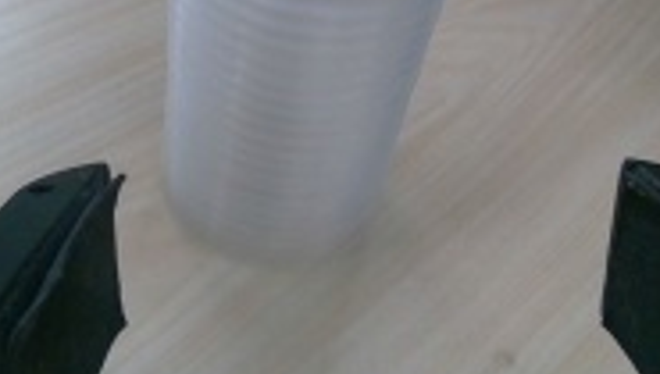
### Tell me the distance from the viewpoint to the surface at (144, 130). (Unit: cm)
27 cm.

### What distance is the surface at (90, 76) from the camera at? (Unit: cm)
28 cm.

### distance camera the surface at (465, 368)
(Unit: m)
0.23 m.

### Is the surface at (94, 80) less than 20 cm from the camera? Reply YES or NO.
NO.

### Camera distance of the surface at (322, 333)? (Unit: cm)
23 cm.

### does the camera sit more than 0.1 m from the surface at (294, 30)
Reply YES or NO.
YES.

